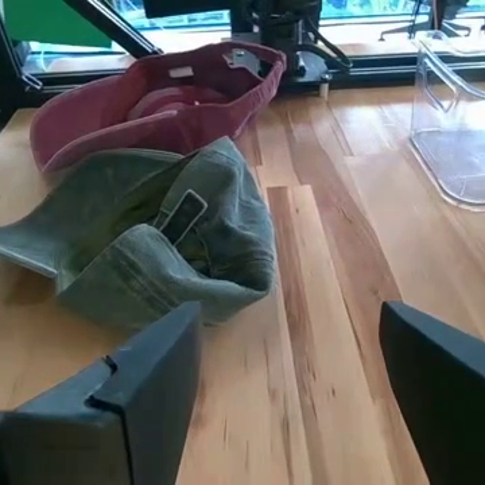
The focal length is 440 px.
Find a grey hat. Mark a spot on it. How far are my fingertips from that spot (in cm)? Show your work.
Where the fingertips would meet: at (298, 319), depth ≈ 10.9 cm
Grey hat: at (146, 235), depth ≈ 25.8 cm
Forward = object depth - fingertip depth = 25.8 - 10.9 = 14.9 cm
Right of the fingertips ≈ -7.5 cm
Down from the fingertips ≈ -2.4 cm
Straight-line distance = √(forward² + right² + down²) = √(14.9² + (-7.5)² + (-2.4)²) = 16.9 cm
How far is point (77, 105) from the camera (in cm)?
46.5
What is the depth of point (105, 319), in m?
0.261
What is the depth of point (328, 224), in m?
0.389
